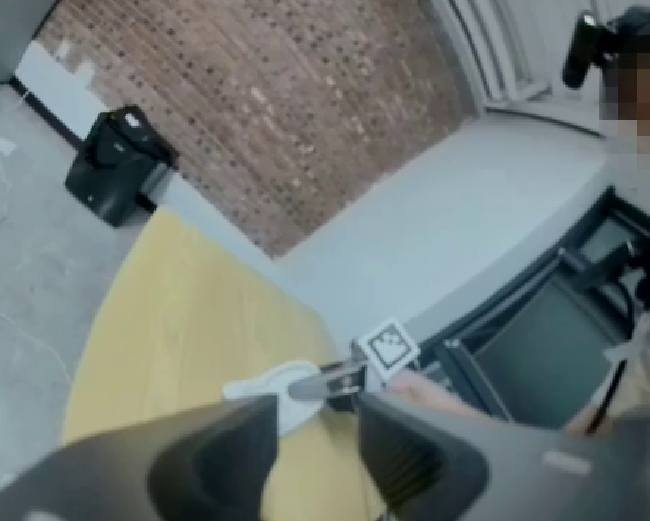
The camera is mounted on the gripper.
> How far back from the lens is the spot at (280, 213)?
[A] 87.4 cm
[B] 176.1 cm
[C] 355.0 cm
[B] 176.1 cm
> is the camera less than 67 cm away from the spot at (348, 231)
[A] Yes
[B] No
[B] No
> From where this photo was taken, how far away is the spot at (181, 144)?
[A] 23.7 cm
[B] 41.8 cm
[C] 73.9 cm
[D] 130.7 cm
[D] 130.7 cm
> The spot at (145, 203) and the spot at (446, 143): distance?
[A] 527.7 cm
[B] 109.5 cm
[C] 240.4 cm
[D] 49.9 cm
[C] 240.4 cm
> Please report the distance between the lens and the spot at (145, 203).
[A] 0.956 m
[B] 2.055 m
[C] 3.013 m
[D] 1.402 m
[D] 1.402 m
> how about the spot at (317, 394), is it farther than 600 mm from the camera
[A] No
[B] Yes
[A] No
